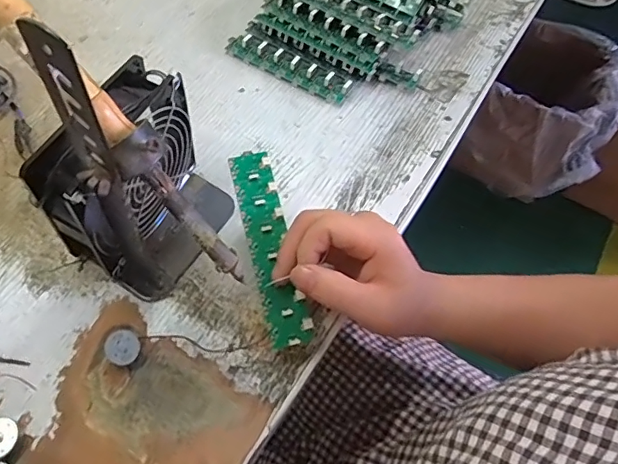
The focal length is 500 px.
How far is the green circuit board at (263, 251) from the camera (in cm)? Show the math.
Edges: (249, 151), (297, 346)
True size ≈ 14.1 cm
Apparent size = sqrt((297 - 249)^2 + (346 - 151)^2) = 201 px
Depth = focal length * true size / apparent size = 500 * 14.1 / 201 = 35.1 cm
